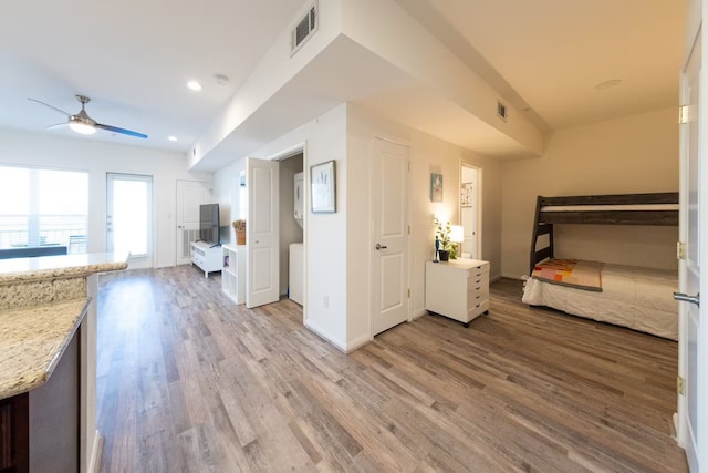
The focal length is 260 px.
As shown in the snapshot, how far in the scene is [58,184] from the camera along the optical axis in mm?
4934

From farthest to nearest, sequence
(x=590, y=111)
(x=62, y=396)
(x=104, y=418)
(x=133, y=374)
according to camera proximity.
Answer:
(x=590, y=111) → (x=133, y=374) → (x=104, y=418) → (x=62, y=396)

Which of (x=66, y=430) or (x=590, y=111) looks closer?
(x=66, y=430)

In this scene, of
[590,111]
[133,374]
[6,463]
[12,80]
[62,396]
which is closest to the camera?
[6,463]

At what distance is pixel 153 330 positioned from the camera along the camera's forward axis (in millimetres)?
2795

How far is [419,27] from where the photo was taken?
1.96 metres

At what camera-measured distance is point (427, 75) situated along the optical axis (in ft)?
6.68

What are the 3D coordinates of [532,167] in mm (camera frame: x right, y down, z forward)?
(3212, -1233, 4668)

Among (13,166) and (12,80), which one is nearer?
(12,80)

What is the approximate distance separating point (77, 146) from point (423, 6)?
262 inches

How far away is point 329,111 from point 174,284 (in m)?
4.19

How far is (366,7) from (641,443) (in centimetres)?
296

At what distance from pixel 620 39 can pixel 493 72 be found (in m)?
0.92

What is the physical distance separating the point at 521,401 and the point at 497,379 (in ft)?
0.76

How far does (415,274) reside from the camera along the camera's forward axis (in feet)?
10.2

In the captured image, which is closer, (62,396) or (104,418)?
(62,396)

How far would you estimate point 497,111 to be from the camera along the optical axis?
3049 millimetres

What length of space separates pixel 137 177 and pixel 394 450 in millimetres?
7011

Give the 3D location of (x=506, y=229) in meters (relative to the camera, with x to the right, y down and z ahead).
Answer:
(2.93, -0.13, 5.00)

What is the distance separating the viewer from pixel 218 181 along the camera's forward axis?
20.5 feet

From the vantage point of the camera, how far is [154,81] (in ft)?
9.32

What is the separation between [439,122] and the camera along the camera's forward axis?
2844mm

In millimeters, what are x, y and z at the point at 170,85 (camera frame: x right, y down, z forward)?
(-2066, -1698, 2930)
